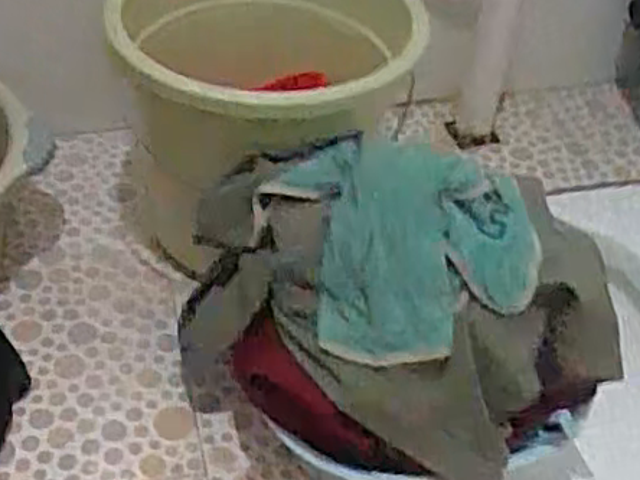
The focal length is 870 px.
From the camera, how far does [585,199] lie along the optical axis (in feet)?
3.690

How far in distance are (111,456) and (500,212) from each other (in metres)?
0.413

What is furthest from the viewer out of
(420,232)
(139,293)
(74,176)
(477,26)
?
(477,26)

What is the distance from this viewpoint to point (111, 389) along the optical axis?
33.35 inches

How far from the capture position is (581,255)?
70.5 cm

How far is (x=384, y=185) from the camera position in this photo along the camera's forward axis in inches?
27.73

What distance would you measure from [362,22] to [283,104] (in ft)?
0.827

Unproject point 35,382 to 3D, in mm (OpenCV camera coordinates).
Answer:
(-284, 144, 847)

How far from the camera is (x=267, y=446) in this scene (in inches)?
32.31

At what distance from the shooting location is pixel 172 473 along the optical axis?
0.799m

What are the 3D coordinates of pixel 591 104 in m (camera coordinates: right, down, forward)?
(0.358, -0.182, 1.223)

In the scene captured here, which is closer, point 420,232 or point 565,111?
point 420,232

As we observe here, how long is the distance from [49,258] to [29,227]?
0.058 meters

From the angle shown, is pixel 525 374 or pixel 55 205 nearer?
pixel 525 374

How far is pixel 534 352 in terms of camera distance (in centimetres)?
68.5

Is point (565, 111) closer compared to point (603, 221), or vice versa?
point (603, 221)

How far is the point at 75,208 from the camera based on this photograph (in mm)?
1012

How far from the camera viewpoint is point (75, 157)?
41.54 inches

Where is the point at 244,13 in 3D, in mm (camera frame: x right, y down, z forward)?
(-83, -250, 951)

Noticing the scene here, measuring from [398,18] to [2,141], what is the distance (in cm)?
45.1

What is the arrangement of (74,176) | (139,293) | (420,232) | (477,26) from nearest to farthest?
(420,232) < (139,293) < (74,176) < (477,26)

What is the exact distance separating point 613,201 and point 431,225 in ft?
1.710

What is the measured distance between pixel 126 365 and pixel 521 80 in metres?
0.681
